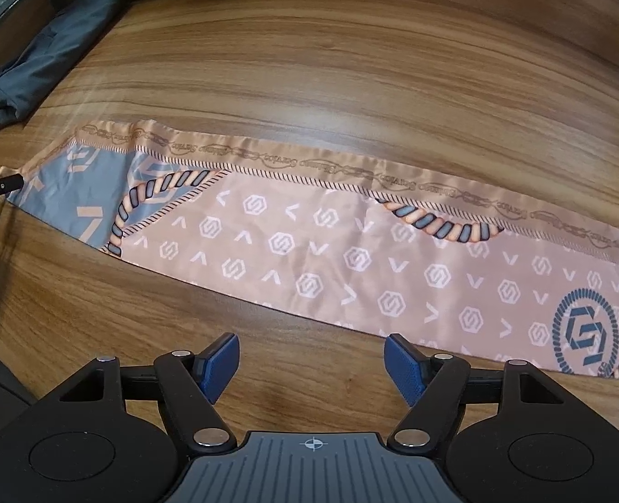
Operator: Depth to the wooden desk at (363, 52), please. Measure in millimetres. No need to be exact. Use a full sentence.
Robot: The distance between the lens and the wooden desk at (363, 52) is 320 mm.
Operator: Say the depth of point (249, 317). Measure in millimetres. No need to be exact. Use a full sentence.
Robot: From the look of it, point (249, 317) is 227 mm from the camera.
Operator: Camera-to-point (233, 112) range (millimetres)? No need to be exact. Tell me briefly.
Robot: The depth of point (233, 112) is 305 mm.
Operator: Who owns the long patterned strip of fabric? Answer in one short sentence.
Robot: The photo can't show who owns it.
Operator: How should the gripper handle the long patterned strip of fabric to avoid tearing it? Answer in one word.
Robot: Gently
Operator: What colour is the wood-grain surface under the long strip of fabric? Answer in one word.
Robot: Brown
